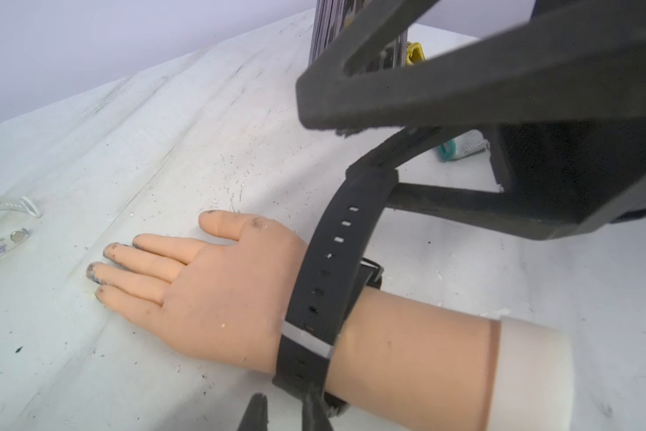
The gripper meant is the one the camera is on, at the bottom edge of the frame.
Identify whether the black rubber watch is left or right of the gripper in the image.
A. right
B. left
A
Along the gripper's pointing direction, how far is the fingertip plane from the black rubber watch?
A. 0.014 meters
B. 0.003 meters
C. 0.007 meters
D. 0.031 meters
D
